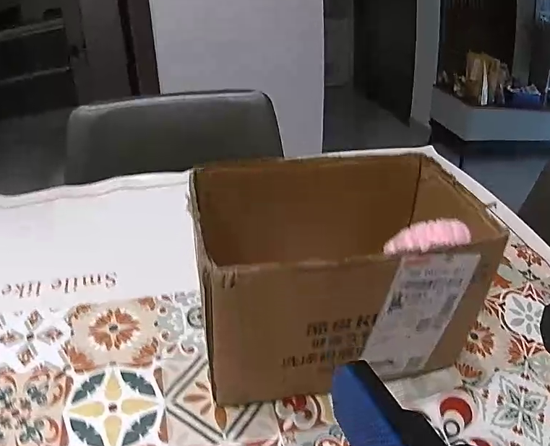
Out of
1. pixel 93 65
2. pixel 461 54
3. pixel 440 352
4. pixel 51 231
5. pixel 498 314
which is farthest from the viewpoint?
pixel 461 54

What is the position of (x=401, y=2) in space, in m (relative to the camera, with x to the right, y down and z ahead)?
(0.940, -1.479, 2.702)

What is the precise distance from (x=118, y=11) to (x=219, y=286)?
1.362m

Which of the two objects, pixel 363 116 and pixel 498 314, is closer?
pixel 498 314

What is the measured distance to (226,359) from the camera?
306 mm

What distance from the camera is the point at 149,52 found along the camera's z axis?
1336 millimetres

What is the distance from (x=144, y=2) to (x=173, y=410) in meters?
1.286

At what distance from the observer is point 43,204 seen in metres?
0.617

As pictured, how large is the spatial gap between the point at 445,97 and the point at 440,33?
1.279 ft

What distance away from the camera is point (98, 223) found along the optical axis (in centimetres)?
57.4

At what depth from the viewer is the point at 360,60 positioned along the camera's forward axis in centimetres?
346.1

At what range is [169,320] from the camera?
0.429 m

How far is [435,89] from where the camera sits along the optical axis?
8.216 feet

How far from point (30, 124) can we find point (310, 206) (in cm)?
318.2

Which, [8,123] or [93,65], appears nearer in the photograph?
[93,65]

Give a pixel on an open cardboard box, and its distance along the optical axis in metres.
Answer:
[337, 309], 0.299 metres

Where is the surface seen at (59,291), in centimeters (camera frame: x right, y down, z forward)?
(-24.0, 7.8, 45.3)

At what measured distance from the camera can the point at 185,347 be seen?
1.320 ft
